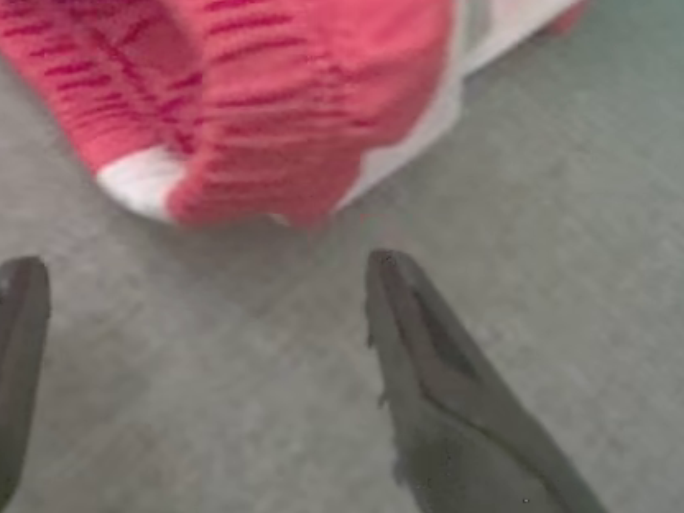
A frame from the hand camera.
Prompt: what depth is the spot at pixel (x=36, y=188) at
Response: 125 mm

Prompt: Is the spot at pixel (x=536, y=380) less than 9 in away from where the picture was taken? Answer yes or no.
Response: yes

